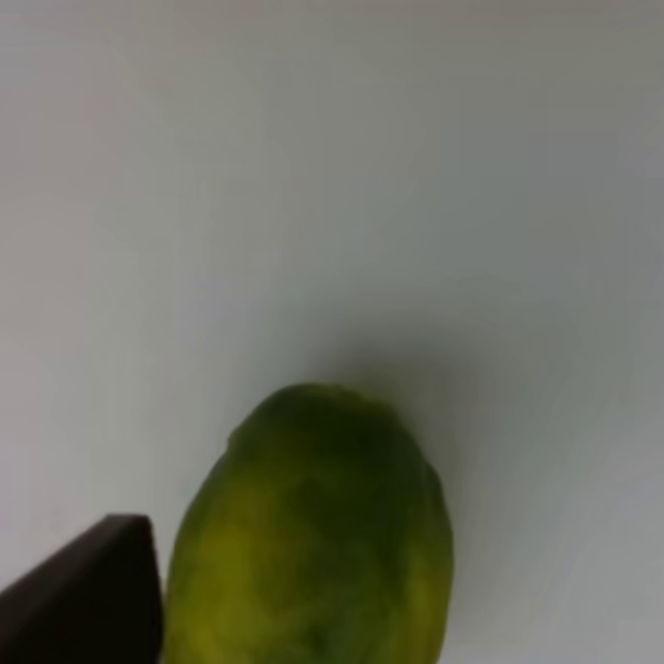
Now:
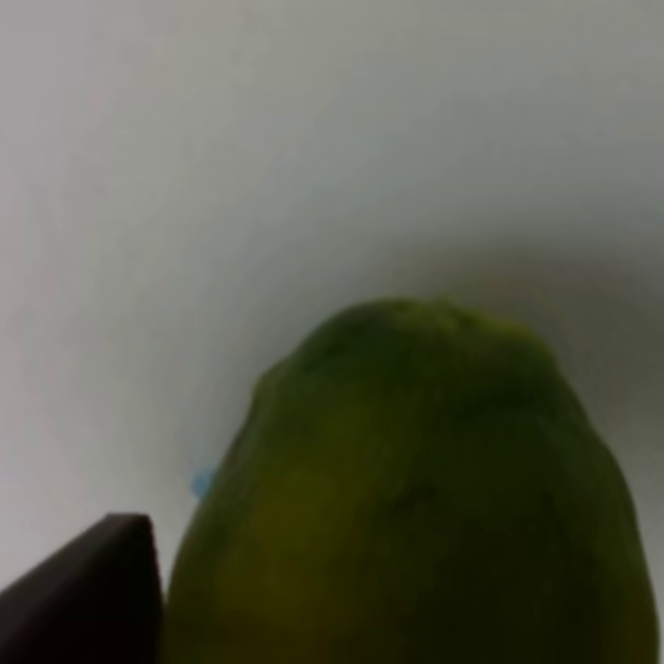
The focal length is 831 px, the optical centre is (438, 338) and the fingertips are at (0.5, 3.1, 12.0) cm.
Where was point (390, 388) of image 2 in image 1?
[297, 427]
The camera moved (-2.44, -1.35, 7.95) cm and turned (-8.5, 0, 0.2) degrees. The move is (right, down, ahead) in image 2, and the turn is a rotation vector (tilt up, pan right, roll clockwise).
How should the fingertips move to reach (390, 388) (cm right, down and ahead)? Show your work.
Match in image 1: (297, 427)
Lens distortion: small
Without the rotation = (297, 427) rotated by (8.5, 0, -0.2) degrees = (298, 304)
Shift in x = 298 - 390 = -92 px
Pixels from centre = 298 - 438 = -140 px
Depth = (focal length * move right - pixels from centre * move ahead) / shift = (831 * (-2.44) - (-140) * 7.95) / (-92) = (-2027.64 - (-1113)) / (-92) = -914.64 / (-92) = 9.9 cm
Right of the camera = (x - centre x) * depth / focal length = (390 - 438) * 9.9 / 831 = -0.6 cm
Down from the camera = (y - centre y) * depth / focal length = (388 - 338) * 9.9 / 831 = 0.6 cm
Offset = (right, down, depth) - fingertips = (-0.6, 0.6, 9.9) - (0.5, 3.1, 12.0) = (-1.1, -2.5, -2.1) cm
Between the fingers? no
